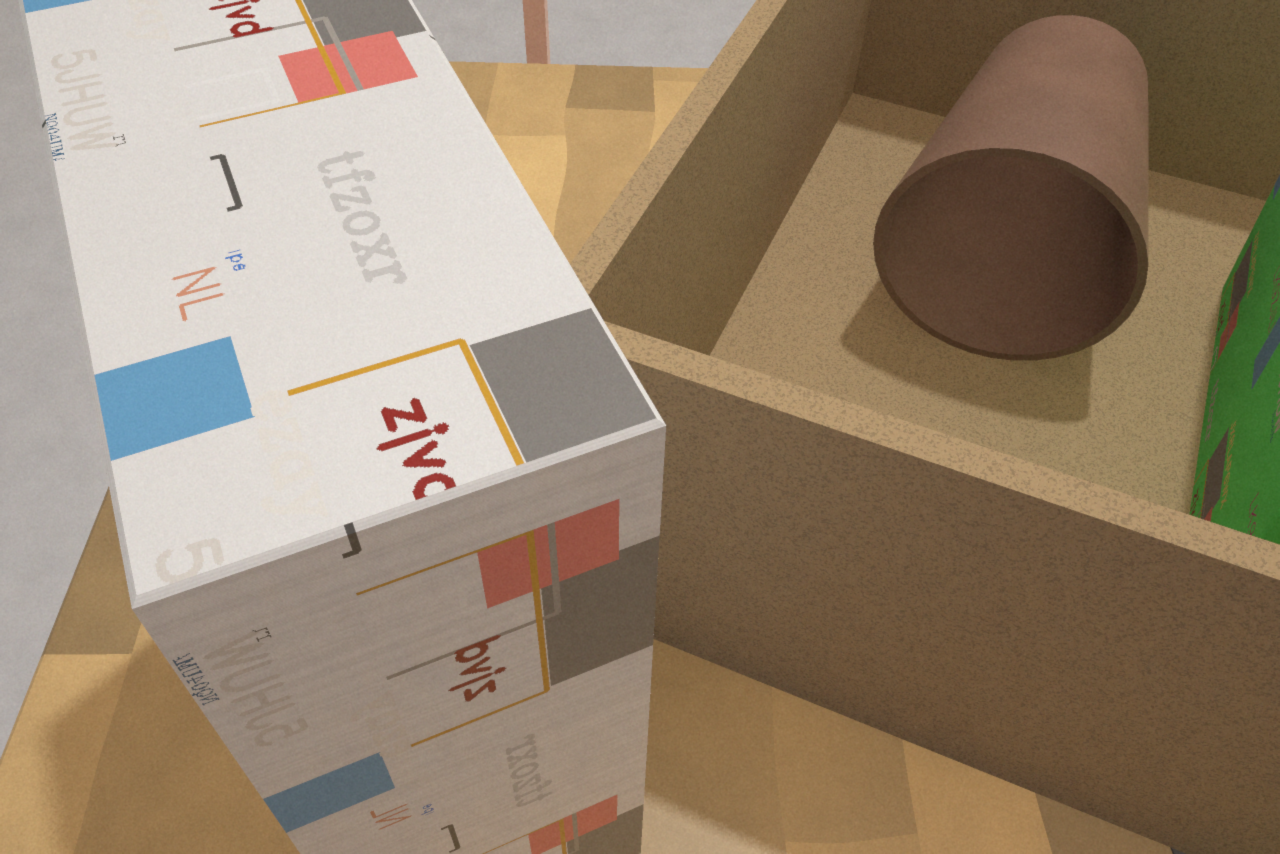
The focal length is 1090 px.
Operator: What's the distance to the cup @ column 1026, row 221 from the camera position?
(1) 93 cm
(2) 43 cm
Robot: 2
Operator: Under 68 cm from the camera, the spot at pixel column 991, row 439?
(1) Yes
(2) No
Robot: 1
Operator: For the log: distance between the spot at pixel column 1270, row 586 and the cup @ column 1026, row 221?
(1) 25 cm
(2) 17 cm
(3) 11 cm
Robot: 1
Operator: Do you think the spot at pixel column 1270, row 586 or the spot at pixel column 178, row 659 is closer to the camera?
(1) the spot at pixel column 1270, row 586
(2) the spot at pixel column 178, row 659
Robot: 2
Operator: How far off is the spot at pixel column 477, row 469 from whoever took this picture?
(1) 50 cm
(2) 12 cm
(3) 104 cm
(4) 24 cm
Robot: 2
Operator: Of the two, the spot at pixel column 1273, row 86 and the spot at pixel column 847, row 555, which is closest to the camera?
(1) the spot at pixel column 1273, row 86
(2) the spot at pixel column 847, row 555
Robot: 2
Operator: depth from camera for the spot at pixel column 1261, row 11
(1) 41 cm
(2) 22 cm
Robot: 1
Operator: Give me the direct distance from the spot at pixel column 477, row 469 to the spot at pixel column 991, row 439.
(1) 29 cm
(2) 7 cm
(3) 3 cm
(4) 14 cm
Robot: 1
